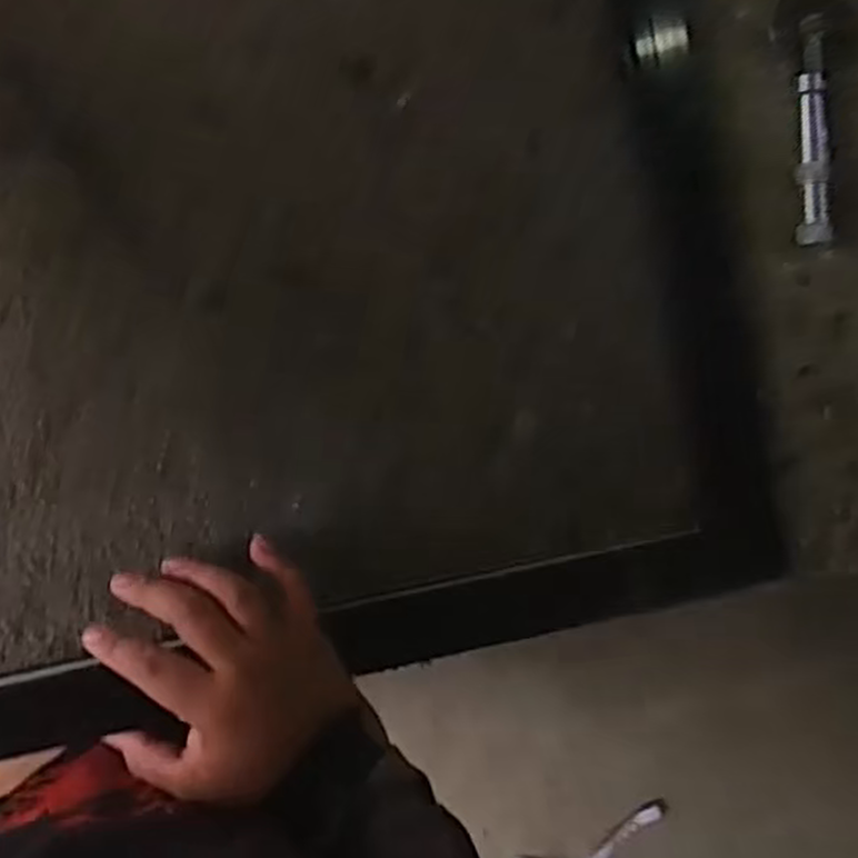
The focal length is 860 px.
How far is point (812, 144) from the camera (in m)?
0.530
